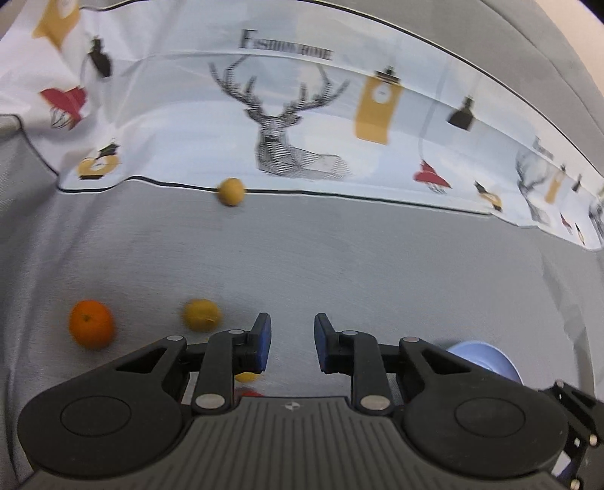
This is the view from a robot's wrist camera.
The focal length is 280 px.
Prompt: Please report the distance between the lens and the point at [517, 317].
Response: It's roughly 30.7 centimetres from the lens.

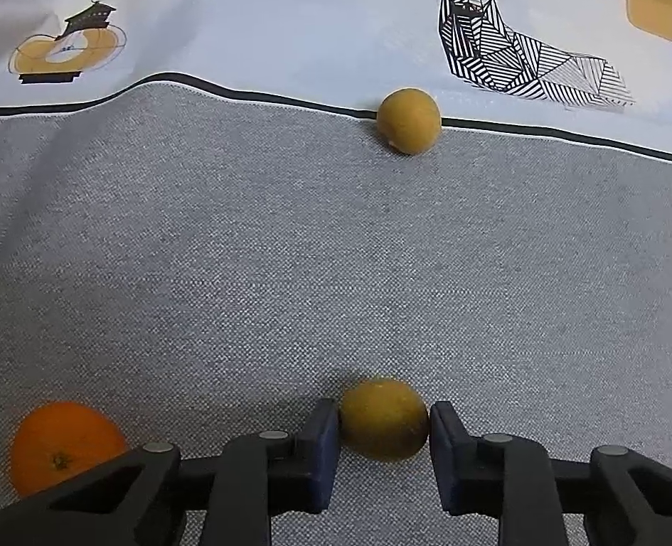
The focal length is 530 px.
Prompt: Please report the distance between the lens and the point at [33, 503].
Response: It's roughly 6.9 centimetres from the lens.

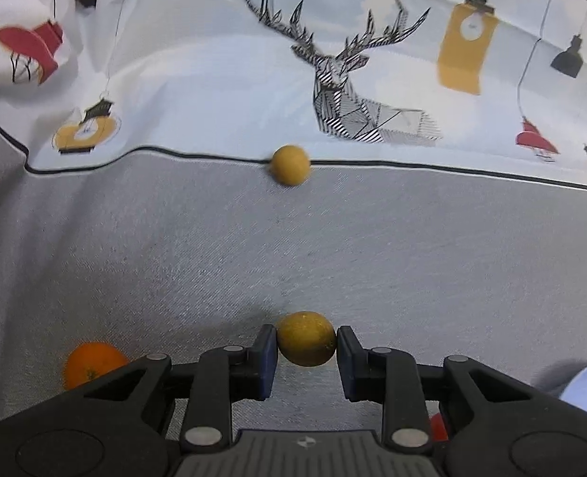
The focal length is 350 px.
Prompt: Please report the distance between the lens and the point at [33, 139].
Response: It's roughly 20.6 centimetres from the lens.

